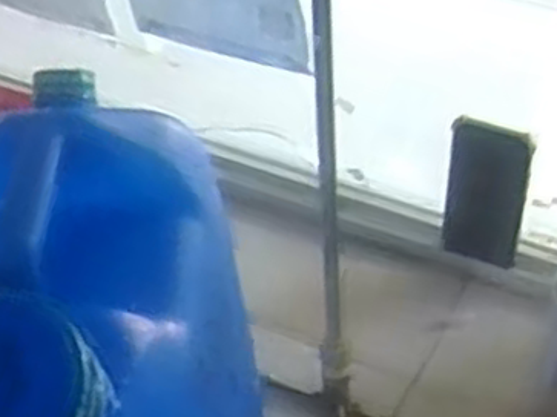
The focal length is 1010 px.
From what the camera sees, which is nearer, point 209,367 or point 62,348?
point 62,348

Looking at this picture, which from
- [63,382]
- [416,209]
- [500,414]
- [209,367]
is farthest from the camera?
[416,209]

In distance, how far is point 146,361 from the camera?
53.9 cm

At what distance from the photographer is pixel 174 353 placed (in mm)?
565

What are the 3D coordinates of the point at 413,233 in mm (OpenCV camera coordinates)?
(140, 26, 1038)

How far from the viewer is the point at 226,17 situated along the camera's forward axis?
0.972 metres

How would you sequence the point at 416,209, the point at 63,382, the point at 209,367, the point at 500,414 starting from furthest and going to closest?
1. the point at 416,209
2. the point at 500,414
3. the point at 209,367
4. the point at 63,382

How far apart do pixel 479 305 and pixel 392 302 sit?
3.30 inches

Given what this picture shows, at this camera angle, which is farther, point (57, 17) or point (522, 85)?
point (57, 17)

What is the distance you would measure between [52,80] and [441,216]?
0.481 m

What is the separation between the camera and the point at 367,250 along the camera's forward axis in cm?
100.9

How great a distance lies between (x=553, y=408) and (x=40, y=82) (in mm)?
522

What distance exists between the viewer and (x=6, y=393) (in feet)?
1.522

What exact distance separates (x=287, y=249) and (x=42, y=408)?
57.1 cm

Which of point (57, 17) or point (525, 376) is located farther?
point (57, 17)

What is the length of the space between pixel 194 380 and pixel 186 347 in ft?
0.082

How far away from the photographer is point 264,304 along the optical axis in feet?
3.302

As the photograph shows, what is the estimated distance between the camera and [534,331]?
3.021 feet

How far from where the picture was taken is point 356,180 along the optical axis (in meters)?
1.057

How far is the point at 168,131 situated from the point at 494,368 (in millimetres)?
415

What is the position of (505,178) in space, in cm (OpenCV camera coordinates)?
(20.7, -2.7, 91.0)

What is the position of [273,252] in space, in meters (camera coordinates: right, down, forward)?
(-0.004, 0.044, 1.015)

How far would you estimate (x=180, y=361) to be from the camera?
572mm
